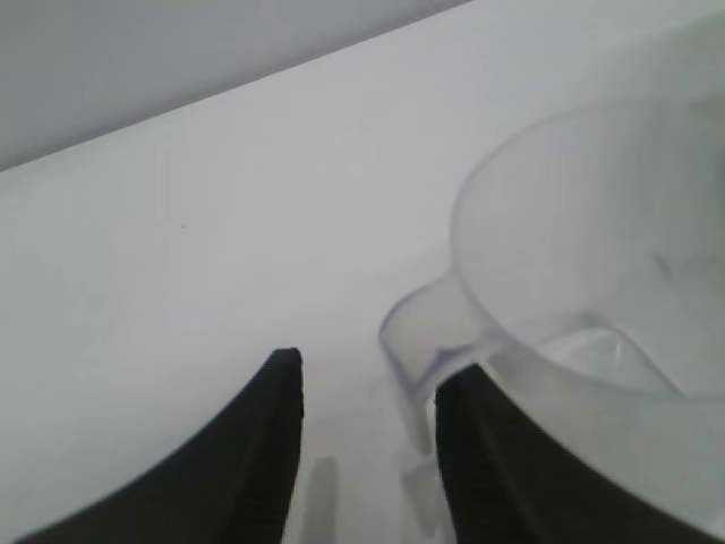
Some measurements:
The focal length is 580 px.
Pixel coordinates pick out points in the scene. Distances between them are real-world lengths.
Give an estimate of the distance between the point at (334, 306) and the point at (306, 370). It's about 2.8 centimeters.
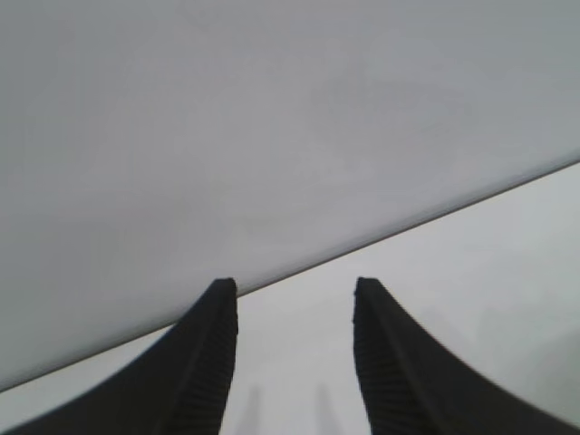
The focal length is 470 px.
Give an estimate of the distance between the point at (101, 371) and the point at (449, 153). It's about 26.1 centimeters.
